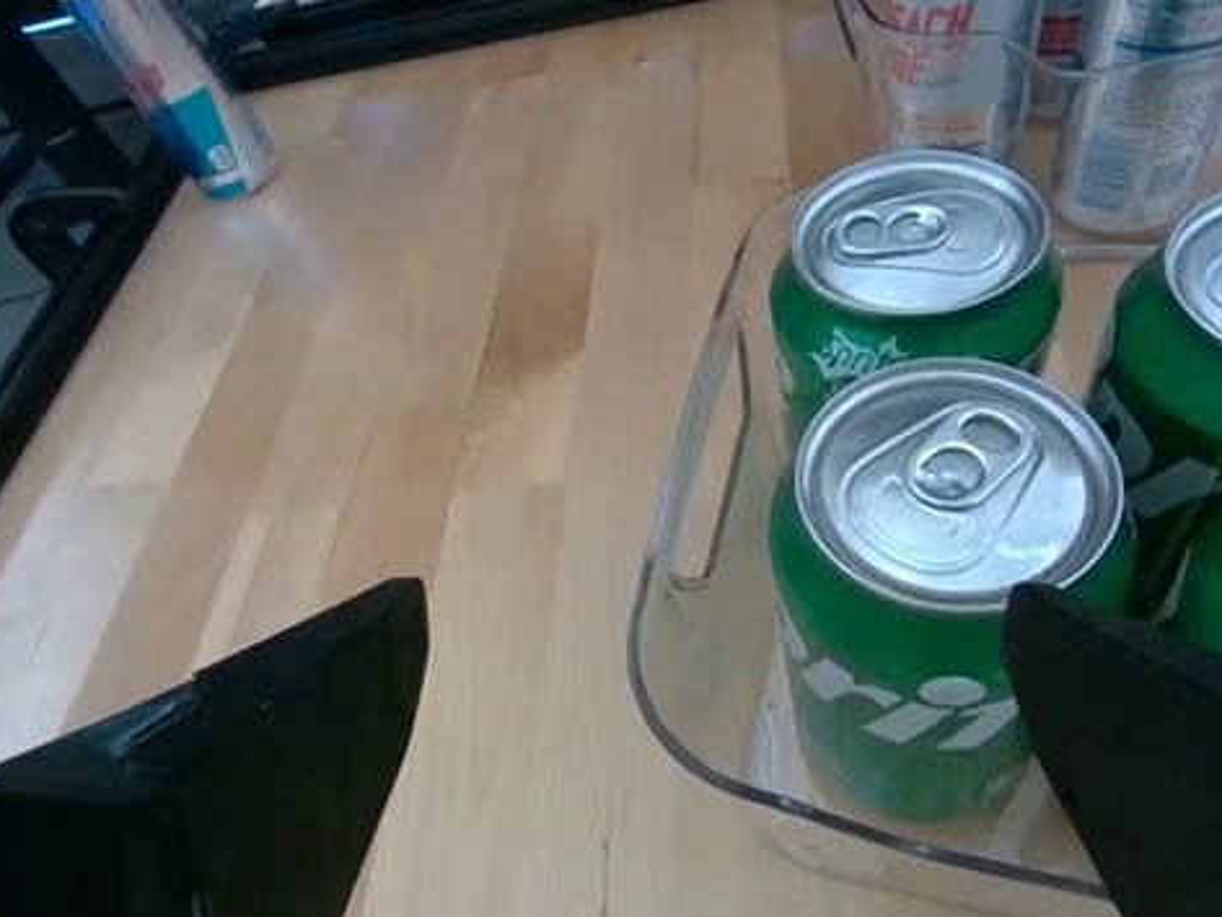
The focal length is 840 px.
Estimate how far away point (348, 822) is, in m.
0.085
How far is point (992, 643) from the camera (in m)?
0.137
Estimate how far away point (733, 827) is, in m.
0.238
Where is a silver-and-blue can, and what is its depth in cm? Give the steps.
Position in the image: (195, 104)
Endpoints: (143, 110), (208, 63)
Size in the image = sqrt((208 - 143)^2 + (110 - 63)^2) = 80 px
Physical size: about 4.7 cm
Distance from the camera = focal length * physical size / size in the image = 840 * 4.7 / 80 = 49.4 cm
